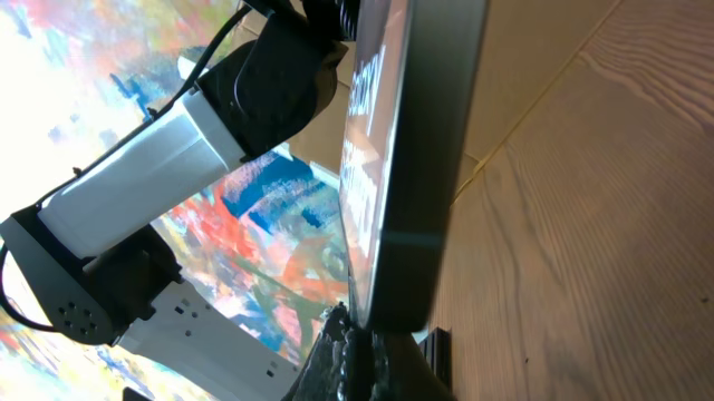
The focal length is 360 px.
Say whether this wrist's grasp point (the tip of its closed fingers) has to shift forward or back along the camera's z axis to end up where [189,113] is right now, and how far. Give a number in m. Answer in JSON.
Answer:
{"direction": "forward", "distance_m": 0.136}

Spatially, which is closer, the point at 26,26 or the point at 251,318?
the point at 26,26

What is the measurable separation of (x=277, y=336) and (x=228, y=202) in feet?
1.785

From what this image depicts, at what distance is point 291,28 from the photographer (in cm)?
21.1

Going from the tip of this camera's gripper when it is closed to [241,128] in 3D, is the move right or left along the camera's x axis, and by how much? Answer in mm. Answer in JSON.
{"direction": "left", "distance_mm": 70}

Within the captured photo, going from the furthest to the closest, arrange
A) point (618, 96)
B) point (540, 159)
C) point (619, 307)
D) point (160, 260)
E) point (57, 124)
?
point (57, 124) > point (540, 159) > point (618, 96) > point (160, 260) > point (619, 307)

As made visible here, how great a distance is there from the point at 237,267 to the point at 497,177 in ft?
2.722

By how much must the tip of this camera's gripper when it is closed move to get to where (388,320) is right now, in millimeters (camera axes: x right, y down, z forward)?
(7, -13, -29)

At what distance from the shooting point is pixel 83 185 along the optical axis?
26.7 cm

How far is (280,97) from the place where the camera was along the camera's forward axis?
0.710ft

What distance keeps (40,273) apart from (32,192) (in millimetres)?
1182

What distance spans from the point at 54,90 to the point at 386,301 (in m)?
1.219

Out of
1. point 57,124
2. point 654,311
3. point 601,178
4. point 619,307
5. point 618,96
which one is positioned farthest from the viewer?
point 57,124

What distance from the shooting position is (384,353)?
67mm

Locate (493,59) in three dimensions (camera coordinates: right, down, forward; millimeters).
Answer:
(262, -260, 674)

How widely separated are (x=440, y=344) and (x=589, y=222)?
264mm

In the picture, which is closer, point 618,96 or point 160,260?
point 160,260

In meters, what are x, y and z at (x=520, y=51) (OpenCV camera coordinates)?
(0.304, -0.268, 0.655)

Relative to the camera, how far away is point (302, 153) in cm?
87.1

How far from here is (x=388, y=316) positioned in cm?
6.5

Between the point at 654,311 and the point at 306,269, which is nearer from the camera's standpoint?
the point at 654,311

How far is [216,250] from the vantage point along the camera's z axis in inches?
44.31

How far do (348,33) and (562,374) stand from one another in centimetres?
33.5

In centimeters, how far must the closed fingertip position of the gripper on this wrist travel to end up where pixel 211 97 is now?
18.5

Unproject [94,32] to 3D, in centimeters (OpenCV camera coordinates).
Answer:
(-61.0, -39.0, 84.3)

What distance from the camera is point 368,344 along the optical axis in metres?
0.077

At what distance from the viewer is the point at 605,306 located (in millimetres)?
315
